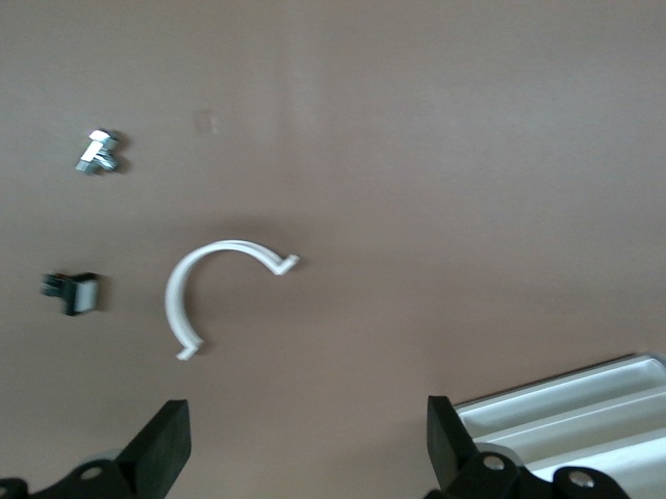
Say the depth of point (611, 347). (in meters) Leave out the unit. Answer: 0.514
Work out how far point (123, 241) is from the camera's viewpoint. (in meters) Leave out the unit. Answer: 0.508
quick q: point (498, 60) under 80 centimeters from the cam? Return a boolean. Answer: true
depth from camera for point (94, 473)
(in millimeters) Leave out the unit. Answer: 102
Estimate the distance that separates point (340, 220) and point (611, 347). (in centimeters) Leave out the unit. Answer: 38.4
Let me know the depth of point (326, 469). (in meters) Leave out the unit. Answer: 0.566
